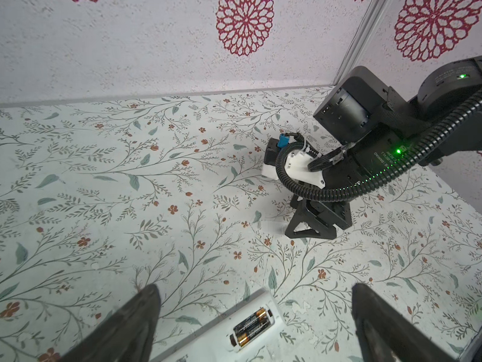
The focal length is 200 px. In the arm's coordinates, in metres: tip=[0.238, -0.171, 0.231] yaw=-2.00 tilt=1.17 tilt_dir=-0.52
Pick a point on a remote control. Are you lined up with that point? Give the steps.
Remote control: at (205, 348)
Spot straight below the gripper: (219, 336)
Gap right in the picture ≈ -0.016 m
Gap up in the picture ≈ -0.011 m
Picture right, in the arm's axes = (cos(yaw), sin(yaw)) = (cos(-2.00), sin(-2.00)) = (-0.416, -0.909)
Picture up, in the arm's axes = (-sin(yaw), cos(yaw)) = (0.909, -0.416)
Move = gap right * picture right + gap up * picture up = -0.016 * (-0.416, -0.909) + (-0.011) * (0.909, -0.416) = (-0.003, 0.019) m
Target = tip + move = (0.238, -0.171) + (-0.003, 0.019) = (0.235, -0.152) m
Length of the move = sqrt((-0.003)^2 + 0.019^2) = 0.019 m
Lined up (within 0.02 m)? 0.019 < 0.02, so yes
